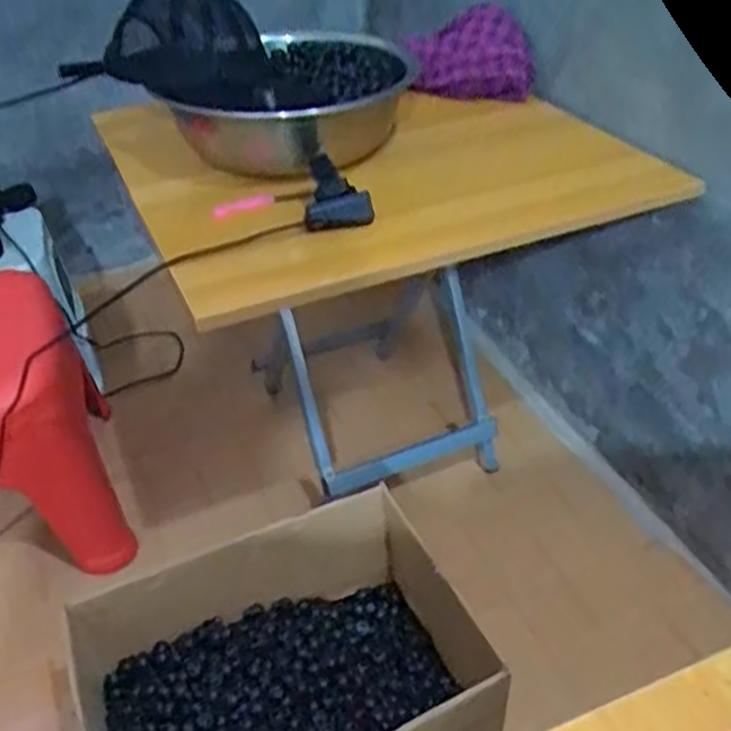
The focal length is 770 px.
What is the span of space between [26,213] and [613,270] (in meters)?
1.112

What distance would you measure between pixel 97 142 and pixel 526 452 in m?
1.029

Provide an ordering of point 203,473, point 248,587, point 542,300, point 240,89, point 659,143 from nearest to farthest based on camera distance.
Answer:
point 248,587 → point 659,143 → point 240,89 → point 542,300 → point 203,473

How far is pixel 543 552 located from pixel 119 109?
856mm

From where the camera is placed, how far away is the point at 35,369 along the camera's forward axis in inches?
35.66

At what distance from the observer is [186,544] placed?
1.122m

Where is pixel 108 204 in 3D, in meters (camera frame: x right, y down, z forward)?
(-0.589, -0.369, 1.766)

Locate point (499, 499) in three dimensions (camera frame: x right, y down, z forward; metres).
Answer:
(0.207, 0.207, 1.193)

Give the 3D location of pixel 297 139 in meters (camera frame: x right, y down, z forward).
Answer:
(-0.083, -0.274, 0.933)

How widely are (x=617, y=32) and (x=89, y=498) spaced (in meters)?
0.989

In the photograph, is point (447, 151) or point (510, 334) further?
point (510, 334)

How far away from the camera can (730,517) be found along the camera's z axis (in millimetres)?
997

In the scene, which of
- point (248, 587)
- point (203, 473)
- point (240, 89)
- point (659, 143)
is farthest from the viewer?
point (203, 473)

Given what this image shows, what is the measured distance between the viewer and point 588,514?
1.132 meters

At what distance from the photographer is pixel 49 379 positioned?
3.064 ft

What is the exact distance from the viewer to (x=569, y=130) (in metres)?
0.979

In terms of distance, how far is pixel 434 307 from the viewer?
1.476 metres

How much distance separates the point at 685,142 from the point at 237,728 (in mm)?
813

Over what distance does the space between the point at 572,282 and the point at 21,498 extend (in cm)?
89.4

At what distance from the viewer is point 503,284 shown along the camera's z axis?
1438 millimetres

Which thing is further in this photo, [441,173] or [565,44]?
[565,44]

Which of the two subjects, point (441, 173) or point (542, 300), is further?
point (542, 300)

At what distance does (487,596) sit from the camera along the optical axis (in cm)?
102.2
